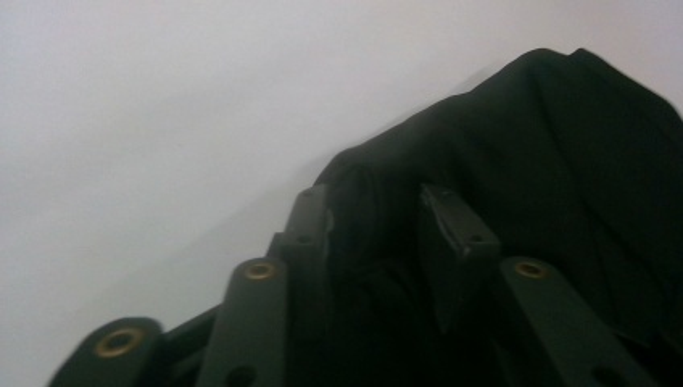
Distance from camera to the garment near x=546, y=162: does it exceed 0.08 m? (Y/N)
Y.
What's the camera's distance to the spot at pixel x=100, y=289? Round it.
0.09 m.
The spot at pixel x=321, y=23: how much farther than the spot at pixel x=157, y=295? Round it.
0.07 m.
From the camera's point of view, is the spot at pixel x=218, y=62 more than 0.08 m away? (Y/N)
Y.
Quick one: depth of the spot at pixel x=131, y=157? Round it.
0.11 m.
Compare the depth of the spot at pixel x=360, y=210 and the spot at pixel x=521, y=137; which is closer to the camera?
The spot at pixel x=360, y=210.
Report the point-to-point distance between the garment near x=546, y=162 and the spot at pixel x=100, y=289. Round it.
0.16 m.
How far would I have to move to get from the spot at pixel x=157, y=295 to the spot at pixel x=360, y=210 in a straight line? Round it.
0.06 m.
